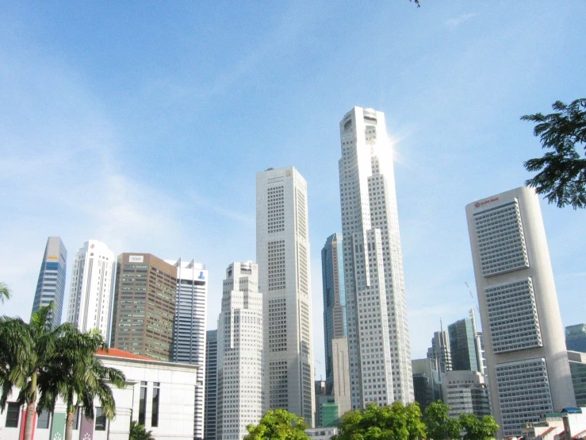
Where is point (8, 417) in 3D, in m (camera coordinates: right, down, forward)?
(-25.14, 17.40, 53.62)

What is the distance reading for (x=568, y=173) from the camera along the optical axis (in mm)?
19484

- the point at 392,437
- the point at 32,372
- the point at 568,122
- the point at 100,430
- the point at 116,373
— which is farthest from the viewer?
the point at 392,437

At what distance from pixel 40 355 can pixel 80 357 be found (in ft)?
7.54

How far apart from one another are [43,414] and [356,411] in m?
38.2

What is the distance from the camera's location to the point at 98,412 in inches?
2267

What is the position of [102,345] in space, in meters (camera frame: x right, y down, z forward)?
(-11.87, 7.79, 37.88)

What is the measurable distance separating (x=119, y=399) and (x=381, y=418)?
29.5 metres

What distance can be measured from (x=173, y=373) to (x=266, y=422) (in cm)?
1203

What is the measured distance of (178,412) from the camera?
6712 centimetres

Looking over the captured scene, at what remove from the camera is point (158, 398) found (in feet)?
217

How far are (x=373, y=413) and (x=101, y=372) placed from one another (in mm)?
41133

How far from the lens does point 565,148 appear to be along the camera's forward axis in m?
19.4

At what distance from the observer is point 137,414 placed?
63781 millimetres

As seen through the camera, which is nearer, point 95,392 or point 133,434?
point 95,392

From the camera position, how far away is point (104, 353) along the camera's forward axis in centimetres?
6625

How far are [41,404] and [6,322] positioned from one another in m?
5.93

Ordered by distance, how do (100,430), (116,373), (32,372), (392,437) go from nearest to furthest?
(32,372) → (116,373) → (100,430) → (392,437)

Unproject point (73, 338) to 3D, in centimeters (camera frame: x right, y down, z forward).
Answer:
(-1301, 702, 3597)

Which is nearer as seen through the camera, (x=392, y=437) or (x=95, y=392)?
(x=95, y=392)

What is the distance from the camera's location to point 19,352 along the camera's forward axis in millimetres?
32812

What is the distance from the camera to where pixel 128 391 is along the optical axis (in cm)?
5997

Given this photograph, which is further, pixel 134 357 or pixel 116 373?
pixel 134 357
